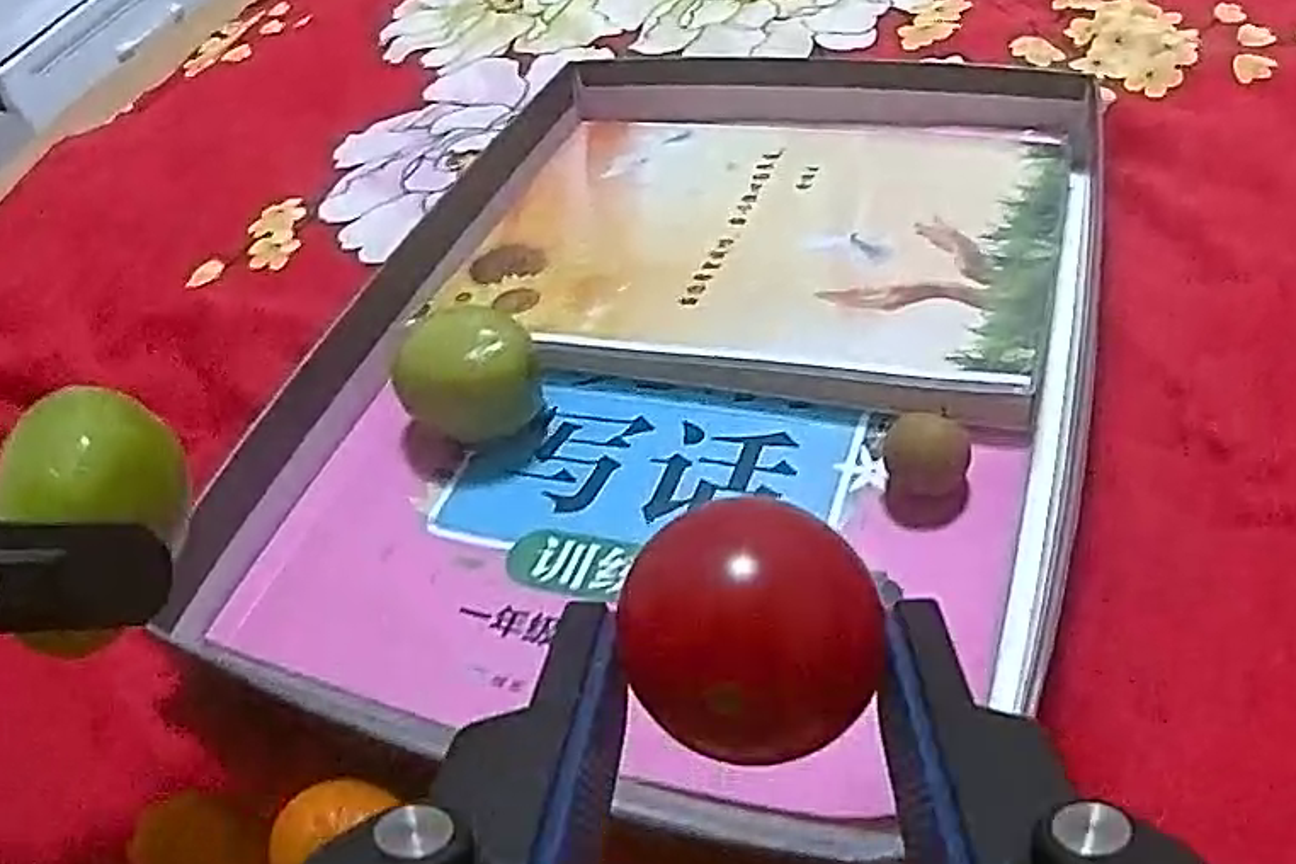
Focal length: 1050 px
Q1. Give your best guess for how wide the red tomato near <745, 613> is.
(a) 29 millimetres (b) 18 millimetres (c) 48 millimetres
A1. a

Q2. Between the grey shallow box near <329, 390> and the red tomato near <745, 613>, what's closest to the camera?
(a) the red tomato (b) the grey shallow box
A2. a

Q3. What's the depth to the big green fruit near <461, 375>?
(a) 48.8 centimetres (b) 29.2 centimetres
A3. b

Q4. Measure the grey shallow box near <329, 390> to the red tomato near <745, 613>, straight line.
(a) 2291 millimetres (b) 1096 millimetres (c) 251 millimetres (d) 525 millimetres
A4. c

